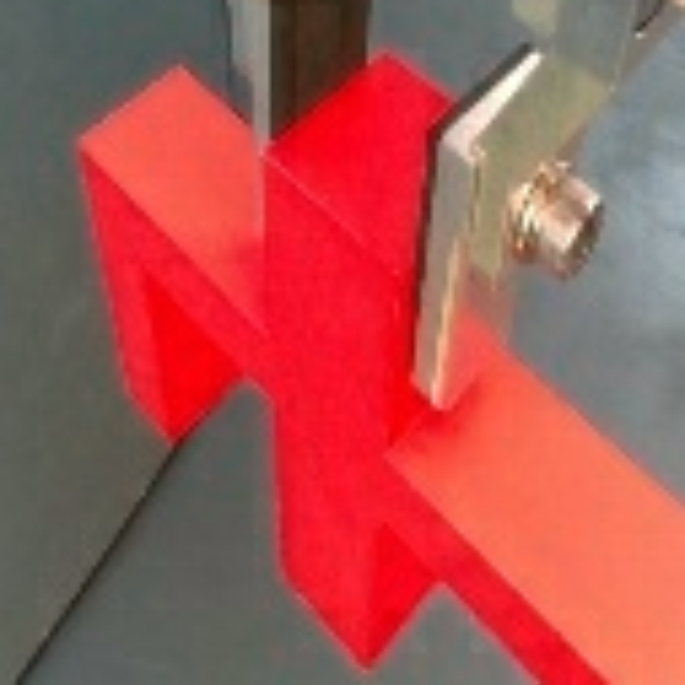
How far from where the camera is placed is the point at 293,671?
0.396 m

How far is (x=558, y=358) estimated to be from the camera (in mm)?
443

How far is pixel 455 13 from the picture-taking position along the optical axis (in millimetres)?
686

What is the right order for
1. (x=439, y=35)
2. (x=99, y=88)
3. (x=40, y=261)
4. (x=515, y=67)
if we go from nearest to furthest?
(x=515, y=67) → (x=40, y=261) → (x=99, y=88) → (x=439, y=35)

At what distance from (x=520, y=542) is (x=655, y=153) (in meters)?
0.405

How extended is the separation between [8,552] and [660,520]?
321 millimetres

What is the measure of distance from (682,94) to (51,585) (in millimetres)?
427

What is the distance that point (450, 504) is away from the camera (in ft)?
0.504

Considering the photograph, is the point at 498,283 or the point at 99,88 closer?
the point at 498,283

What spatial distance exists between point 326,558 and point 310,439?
0.029m

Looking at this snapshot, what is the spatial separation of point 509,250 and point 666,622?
2.25 inches

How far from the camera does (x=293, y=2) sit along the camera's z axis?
140 millimetres

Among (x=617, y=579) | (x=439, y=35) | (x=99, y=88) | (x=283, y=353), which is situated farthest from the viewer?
(x=439, y=35)

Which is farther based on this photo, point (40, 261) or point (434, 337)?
point (40, 261)

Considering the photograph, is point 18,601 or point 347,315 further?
point 18,601

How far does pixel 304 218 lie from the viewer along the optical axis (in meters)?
0.146

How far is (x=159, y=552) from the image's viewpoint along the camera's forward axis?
1.402 feet

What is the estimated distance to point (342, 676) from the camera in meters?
0.395

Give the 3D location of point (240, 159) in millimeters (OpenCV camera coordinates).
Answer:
(-24, -32, 200)

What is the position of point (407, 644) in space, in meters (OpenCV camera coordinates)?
(0.032, 0.111, 0.406)

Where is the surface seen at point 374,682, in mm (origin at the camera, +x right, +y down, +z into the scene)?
(15, 122, 395)

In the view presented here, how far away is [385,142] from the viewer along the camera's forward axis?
15.0 centimetres

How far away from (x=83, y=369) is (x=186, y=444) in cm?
6.4
